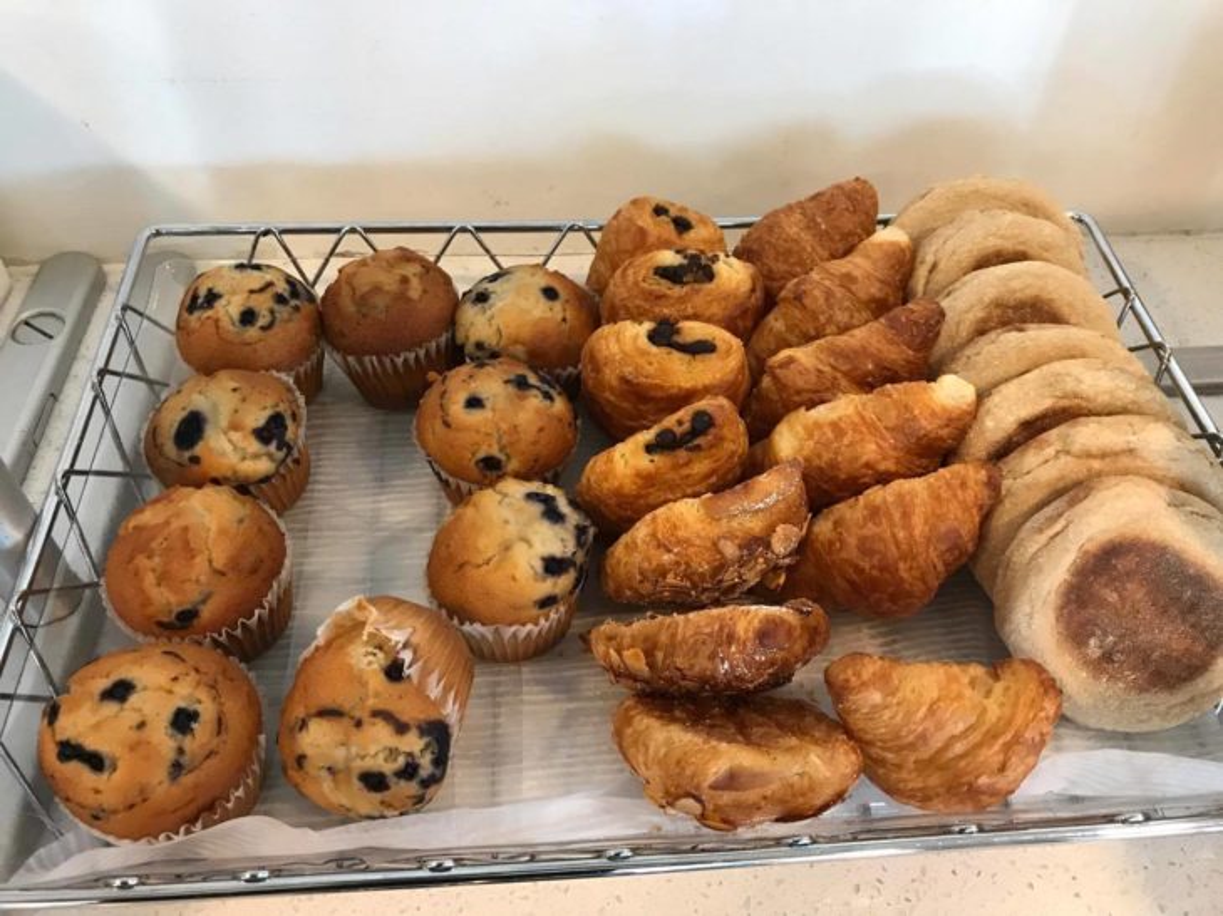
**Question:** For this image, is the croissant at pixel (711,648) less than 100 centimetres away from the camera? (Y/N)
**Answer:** Y

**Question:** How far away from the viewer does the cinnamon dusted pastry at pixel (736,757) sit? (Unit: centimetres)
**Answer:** 60.3 centimetres

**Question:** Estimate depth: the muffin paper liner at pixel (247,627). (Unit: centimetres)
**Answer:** 68.2 centimetres

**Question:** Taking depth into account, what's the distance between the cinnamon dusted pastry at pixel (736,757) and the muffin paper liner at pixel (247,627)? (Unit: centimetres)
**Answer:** 21.3 centimetres

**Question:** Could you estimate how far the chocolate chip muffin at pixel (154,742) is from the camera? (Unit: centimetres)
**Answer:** 61.9 centimetres

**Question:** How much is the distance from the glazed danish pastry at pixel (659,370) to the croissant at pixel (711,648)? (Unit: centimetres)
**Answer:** 13.1 centimetres

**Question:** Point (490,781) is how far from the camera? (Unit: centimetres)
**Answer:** 66.3 centimetres

